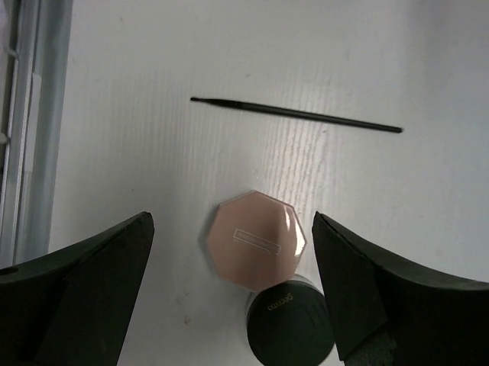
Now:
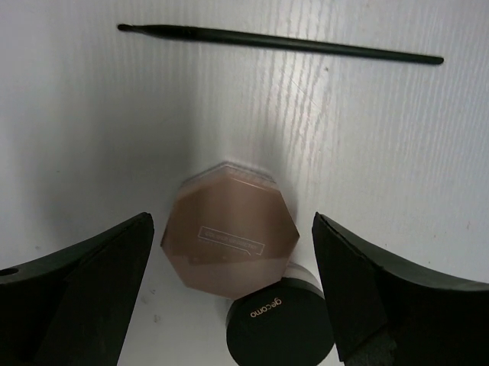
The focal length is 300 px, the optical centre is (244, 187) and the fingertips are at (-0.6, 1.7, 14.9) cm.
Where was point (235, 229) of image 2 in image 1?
[260, 232]
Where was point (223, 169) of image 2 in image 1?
[252, 193]
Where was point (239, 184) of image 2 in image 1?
[265, 199]
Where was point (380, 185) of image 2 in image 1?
[366, 215]
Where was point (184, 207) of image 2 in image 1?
[224, 215]
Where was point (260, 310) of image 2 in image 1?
[276, 304]
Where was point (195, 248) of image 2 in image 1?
[230, 245]
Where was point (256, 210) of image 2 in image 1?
[276, 219]
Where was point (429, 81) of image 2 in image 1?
[395, 143]
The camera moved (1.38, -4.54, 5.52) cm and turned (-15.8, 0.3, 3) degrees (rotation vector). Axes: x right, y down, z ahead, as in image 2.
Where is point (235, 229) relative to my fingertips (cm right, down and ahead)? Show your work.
In image 1: (260, 232)
Lens distortion: small
With the camera's turn undone = (260, 232) rotated by (15.8, -0.3, -3) degrees = (259, 148)
Disparity in y = 148 − 229 = -81 px
Pixels from centre = 148 − 187 = -39 px
Depth = (focal length × move down − pixels from centre × move ahead) / disparity = (300 × (-4.54) − (-39) × 5.52) / (-81) = (-1362 − (-215.28)) / (-81) = -1146.72 / (-81) = 14.2 cm
Right of the camera = (x − centre x) × depth / focal length = (235 − 244) × 14.2 / 300 = -0.4 cm
Down from the camera = (y − centre y) × depth / focal length = (229 − 187) × 14.2 / 300 = 2.0 cm
From the fingertips = (right, down, depth) − fingertips = (-0.4, 2.0, 14.2) − (-0.6, 1.7, 14.9) = (0.2, 0.3, -0.7) cm
Between the fingers? yes
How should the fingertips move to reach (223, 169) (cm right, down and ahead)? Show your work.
In image 1: (252, 193)
Lens distortion: small
With the camera's turn undone = (252, 193) rotated by (15.8, -0.3, -3) degrees = (249, 108)
Disparity in y = 108 − 169 = -61 px
Pixels from centre = 108 − 187 = -79 px
Depth = (focal length × move down − pixels from centre × move ahead) / disparity = (300 × (-4.54) − (-79) × 5.52) / (-61) = (-1362 − (-436.08)) / (-61) = -925.92 / (-61) = 15.2 cm
Right of the camera = (x − centre x) × depth / focal length = (223 − 244) × 15.2 / 300 = -1.1 cm
Down from the camera = (y − centre y) × depth / focal length = (169 − 187) × 15.2 / 300 = -0.9 cm
From the fingertips = (right, down, depth) − fingertips = (-1.1, -0.9, 15.2) − (-0.6, 1.7, 14.9) = (-0.5, -2.6, 0.3) cm
Between the fingers? no
